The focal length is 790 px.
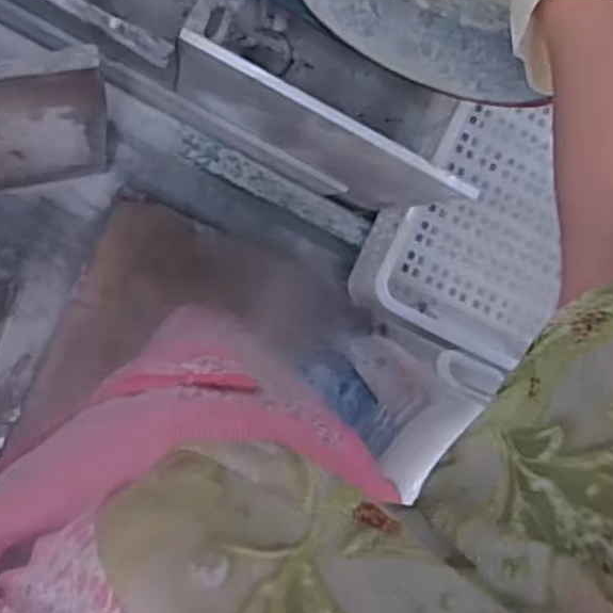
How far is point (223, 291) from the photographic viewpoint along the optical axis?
129.8 cm

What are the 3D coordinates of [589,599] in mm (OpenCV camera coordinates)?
(66, 69, 195)

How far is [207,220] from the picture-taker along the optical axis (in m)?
1.25

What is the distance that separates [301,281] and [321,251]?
0.06m

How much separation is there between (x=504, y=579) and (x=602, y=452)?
1.84 inches

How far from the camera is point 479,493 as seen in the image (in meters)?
0.27

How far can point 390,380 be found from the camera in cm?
86.7

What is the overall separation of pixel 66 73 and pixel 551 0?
0.38 metres

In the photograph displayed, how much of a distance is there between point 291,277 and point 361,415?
456 mm

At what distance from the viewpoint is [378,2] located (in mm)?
787

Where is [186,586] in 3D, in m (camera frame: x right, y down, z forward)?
(-0.032, 0.073, 0.210)

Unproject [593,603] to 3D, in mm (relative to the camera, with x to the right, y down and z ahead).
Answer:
(67, 69, 194)

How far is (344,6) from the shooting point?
772 millimetres

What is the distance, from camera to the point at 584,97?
1.239ft

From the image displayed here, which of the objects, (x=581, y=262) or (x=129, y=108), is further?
(x=129, y=108)

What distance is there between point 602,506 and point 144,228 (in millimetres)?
1059

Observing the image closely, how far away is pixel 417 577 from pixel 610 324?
0.382 ft

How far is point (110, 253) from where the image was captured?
1.19 meters

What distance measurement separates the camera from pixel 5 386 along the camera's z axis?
120.4 cm
